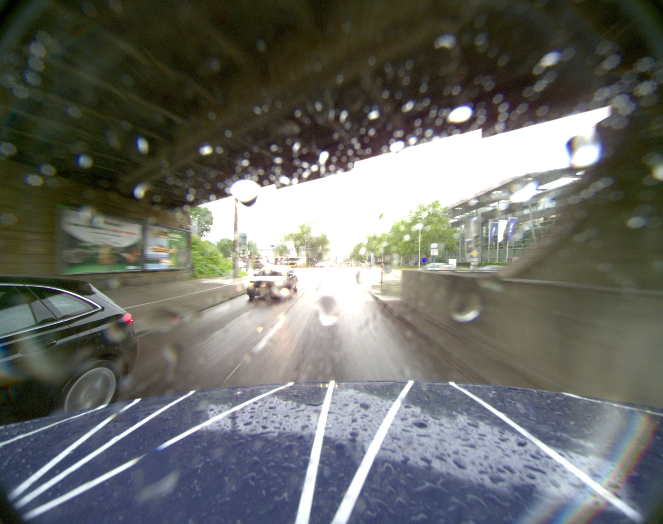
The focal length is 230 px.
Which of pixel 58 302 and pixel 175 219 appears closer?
pixel 58 302

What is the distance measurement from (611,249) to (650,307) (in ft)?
4.31

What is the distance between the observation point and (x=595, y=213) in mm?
4332

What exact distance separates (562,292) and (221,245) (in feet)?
274

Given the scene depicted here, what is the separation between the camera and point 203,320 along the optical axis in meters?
6.77

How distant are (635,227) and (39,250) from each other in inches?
657

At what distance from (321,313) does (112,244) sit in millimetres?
10974

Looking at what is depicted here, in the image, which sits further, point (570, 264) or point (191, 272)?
point (191, 272)

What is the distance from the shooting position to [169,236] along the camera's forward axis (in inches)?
585

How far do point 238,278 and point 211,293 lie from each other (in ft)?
31.6

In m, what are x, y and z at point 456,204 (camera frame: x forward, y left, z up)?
(63.42, -33.69, 16.45)

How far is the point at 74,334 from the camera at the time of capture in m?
2.25

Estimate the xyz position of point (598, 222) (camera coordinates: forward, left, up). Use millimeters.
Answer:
(4383, -5008, 796)

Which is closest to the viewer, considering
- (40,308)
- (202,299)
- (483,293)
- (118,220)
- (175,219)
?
(40,308)

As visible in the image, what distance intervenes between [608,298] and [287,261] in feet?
218

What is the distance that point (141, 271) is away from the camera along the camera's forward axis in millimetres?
12646

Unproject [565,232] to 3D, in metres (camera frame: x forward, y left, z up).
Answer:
(4.58, -4.58, 0.64)

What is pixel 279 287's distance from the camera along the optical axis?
9875 mm

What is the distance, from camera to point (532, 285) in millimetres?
4394

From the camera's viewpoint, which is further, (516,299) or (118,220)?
(118,220)

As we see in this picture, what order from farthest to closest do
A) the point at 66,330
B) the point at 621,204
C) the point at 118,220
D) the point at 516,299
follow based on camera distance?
the point at 118,220 → the point at 621,204 → the point at 516,299 → the point at 66,330

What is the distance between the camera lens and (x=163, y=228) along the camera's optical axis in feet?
44.4

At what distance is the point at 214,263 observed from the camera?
2300 centimetres
